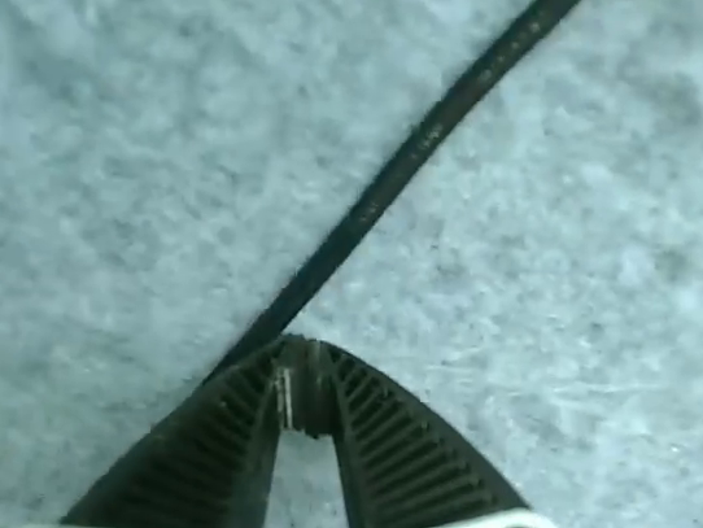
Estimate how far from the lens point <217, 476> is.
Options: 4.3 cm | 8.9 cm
8.9 cm
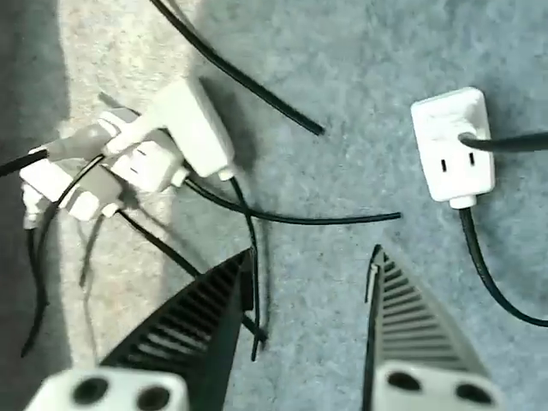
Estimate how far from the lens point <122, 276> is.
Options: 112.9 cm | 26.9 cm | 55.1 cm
26.9 cm
